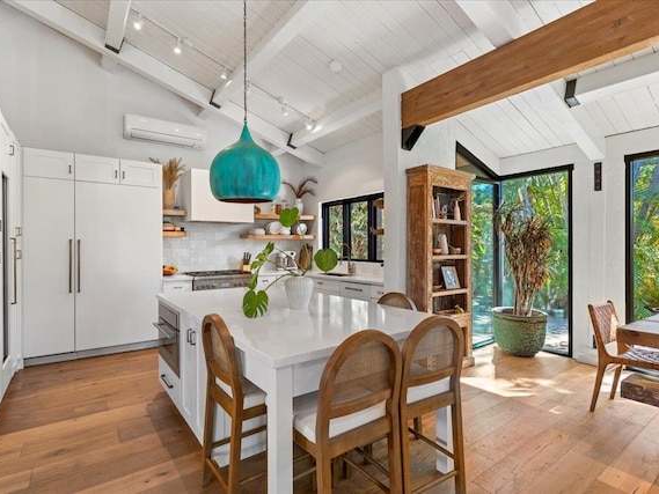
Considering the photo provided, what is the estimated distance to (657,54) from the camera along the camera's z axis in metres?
2.75

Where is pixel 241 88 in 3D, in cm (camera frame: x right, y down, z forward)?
(-104, -188, 435)

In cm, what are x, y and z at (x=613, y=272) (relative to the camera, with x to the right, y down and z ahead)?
(290, 26, 379)

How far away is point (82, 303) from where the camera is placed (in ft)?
12.7

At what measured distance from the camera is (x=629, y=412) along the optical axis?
109 inches

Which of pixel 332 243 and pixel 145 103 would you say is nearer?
pixel 145 103

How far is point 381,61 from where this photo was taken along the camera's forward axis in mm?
3470

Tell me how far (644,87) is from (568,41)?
145 centimetres

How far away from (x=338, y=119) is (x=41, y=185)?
3.21 m

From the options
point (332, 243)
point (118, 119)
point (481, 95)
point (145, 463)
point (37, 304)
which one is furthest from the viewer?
point (332, 243)

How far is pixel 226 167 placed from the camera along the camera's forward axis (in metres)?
2.09

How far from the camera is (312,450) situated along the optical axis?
55.8 inches

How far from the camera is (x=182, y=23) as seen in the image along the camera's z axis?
3628 mm

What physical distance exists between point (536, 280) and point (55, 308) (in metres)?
5.07

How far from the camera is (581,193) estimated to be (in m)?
4.00

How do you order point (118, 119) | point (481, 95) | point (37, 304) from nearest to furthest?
point (481, 95) < point (37, 304) < point (118, 119)

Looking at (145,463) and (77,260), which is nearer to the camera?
(145,463)

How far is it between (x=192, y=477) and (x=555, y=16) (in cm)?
373

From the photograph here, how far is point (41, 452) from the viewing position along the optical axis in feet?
7.17

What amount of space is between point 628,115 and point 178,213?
4911 millimetres

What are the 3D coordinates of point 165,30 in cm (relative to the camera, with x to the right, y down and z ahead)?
(-168, -221, 375)

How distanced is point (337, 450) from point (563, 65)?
2.58m

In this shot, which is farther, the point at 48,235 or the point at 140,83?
the point at 140,83
